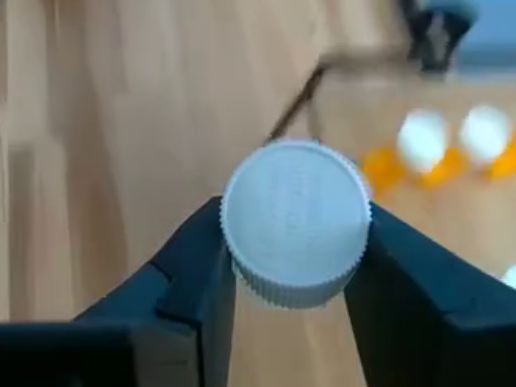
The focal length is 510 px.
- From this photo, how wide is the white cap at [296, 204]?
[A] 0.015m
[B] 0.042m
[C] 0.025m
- C
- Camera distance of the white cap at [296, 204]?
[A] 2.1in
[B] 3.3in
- B
